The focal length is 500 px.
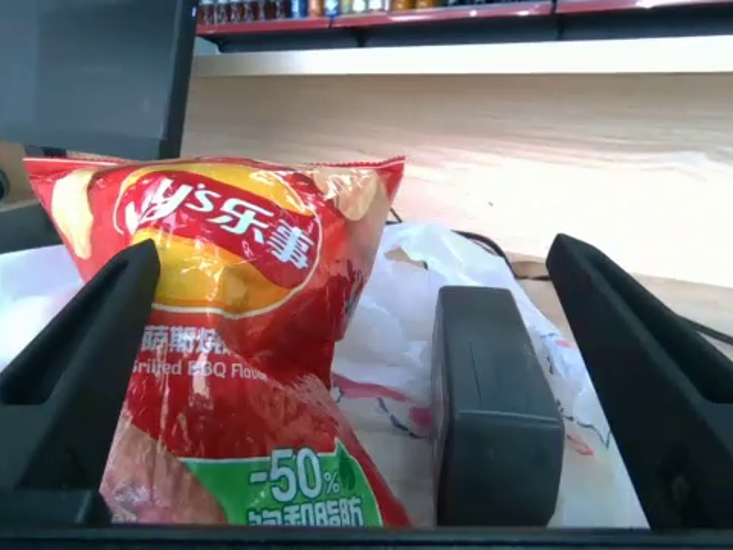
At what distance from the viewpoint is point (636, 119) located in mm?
399

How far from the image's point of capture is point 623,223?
428 mm

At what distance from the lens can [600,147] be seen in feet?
1.364

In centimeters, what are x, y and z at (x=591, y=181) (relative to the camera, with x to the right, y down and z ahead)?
(18.4, -7.7, 42.7)

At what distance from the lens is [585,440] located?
0.177 metres

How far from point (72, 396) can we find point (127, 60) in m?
0.310

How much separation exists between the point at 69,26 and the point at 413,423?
0.360 m

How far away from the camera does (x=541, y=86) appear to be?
416 millimetres

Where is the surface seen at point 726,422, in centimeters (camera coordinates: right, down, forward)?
(5.1, 2.1, 7.5)

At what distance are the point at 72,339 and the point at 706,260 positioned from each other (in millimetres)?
456

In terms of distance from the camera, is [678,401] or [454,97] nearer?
[678,401]

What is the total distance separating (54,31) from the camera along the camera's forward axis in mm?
349

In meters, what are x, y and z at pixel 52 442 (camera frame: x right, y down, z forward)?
(-0.043, 0.023, 0.064)

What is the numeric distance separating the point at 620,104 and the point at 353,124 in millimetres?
230

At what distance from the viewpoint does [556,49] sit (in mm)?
315

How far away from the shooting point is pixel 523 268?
1.462 ft

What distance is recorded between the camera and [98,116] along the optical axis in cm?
32.9

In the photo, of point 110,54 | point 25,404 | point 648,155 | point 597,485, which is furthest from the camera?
point 648,155

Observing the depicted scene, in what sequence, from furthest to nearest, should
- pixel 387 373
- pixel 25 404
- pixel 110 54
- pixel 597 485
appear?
1. pixel 110 54
2. pixel 387 373
3. pixel 597 485
4. pixel 25 404

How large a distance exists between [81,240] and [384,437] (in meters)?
0.145

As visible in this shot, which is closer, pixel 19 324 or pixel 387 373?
pixel 19 324

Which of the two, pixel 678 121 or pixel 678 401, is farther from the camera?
pixel 678 121
